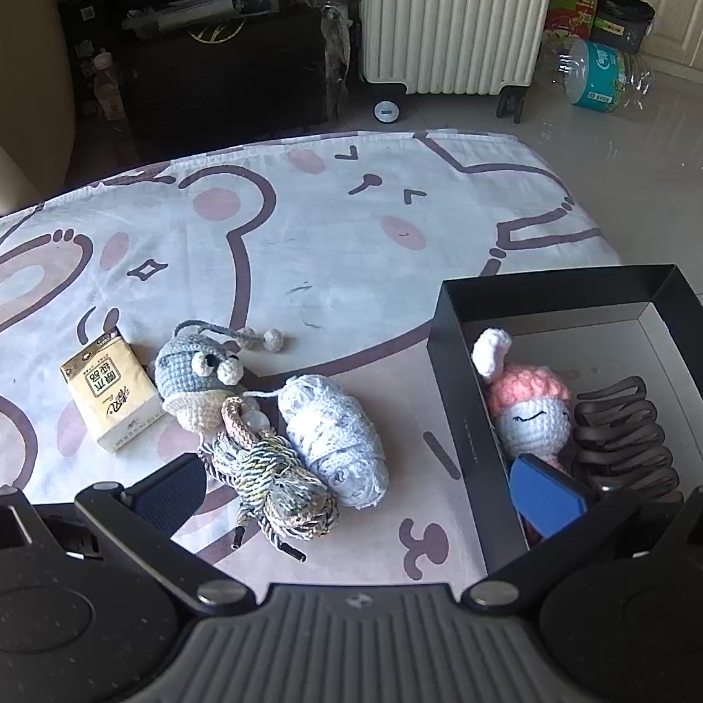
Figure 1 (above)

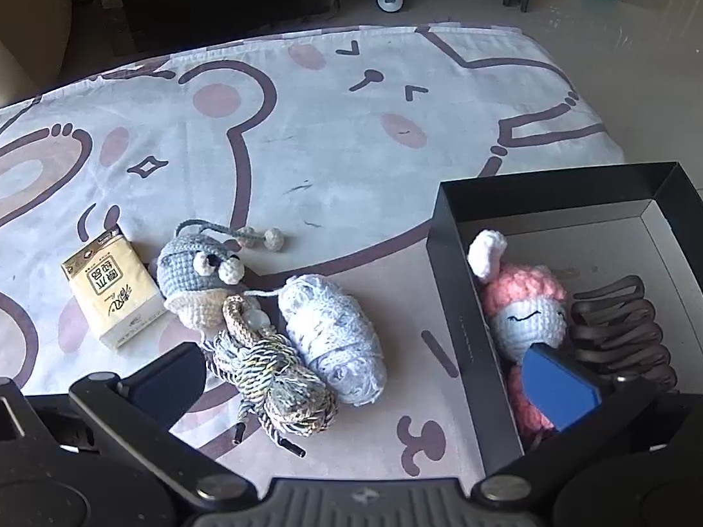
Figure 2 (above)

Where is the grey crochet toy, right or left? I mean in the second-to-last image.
Left
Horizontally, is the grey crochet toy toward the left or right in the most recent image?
Left
